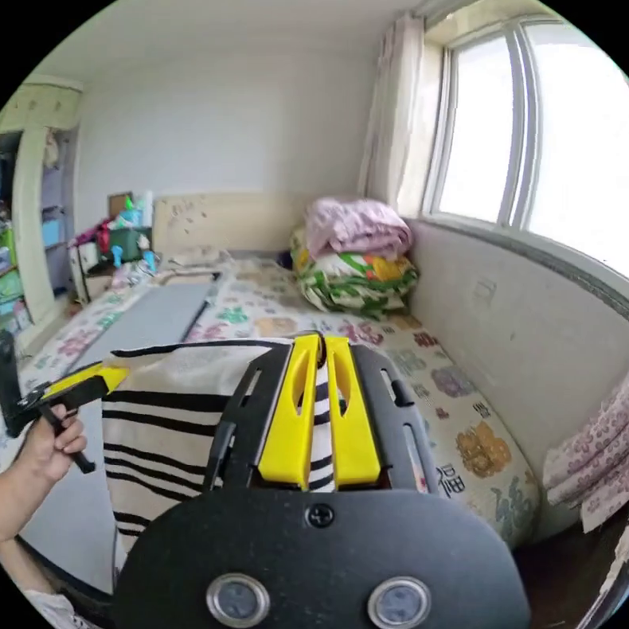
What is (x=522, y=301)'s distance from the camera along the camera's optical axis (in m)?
0.783

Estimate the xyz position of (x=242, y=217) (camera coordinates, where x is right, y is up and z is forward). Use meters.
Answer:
(-1.034, 1.410, 3.028)

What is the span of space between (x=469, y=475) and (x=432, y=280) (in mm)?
1369

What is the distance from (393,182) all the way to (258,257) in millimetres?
2048

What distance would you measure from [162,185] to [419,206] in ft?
11.215

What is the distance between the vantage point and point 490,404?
89.8cm

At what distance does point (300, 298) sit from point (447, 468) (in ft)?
5.532

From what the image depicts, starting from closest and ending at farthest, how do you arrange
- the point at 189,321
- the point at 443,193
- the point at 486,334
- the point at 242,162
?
the point at 486,334
the point at 189,321
the point at 443,193
the point at 242,162

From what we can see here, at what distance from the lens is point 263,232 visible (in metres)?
3.148

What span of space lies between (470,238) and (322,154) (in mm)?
2521

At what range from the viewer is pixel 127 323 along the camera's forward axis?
4.209ft

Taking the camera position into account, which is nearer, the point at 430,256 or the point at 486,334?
the point at 486,334

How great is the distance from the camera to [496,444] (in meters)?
0.678

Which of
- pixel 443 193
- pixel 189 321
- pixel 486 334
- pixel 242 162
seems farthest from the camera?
pixel 242 162

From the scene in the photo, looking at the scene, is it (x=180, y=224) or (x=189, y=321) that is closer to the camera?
(x=189, y=321)

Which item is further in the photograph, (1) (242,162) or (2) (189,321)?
(1) (242,162)

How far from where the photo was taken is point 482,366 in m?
1.016

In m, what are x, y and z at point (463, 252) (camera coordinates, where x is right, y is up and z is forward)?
(0.945, 0.424, 1.230)

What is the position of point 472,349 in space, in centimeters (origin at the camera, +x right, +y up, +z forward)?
(93.6, -17.9, 111.5)

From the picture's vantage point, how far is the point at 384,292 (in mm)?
1825

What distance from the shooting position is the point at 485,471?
56.9cm

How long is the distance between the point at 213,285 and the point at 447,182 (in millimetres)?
2491

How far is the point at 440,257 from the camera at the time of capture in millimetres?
1474
